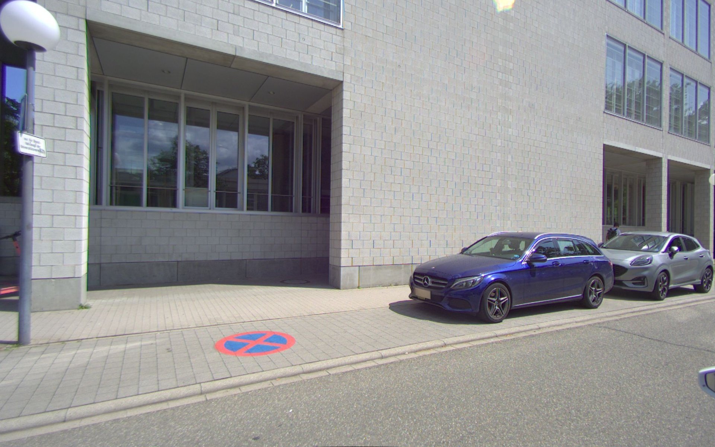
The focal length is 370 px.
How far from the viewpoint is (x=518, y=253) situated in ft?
21.3

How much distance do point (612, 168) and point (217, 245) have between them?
822 inches

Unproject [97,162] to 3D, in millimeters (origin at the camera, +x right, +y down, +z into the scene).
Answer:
(-6599, -1541, 9194)

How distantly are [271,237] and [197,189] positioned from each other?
2338 millimetres

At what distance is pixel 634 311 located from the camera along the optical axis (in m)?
6.90

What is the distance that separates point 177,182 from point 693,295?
1307 cm

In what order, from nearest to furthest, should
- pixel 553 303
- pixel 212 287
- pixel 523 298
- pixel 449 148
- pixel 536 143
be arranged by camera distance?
pixel 523 298 → pixel 553 303 → pixel 212 287 → pixel 449 148 → pixel 536 143

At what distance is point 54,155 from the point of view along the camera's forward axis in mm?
6020

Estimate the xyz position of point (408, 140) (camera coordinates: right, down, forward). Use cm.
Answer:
(126, -216, 963)

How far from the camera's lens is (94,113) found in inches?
353

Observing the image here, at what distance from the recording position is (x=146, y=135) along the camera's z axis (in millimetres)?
9771

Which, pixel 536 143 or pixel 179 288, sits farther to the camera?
pixel 536 143

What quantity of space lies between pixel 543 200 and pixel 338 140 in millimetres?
7865

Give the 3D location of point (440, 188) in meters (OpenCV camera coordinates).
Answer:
(2.24, -1.01, 10.20)

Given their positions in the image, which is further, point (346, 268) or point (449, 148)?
point (449, 148)

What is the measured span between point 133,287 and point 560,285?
27.8 feet

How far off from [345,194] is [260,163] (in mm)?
11223

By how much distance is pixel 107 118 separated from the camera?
29.5 ft

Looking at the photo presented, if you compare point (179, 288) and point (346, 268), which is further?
point (346, 268)

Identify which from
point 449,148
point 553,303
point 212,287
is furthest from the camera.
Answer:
point 449,148

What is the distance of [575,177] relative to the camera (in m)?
13.4

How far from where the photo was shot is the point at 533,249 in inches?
256

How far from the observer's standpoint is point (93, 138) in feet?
28.8
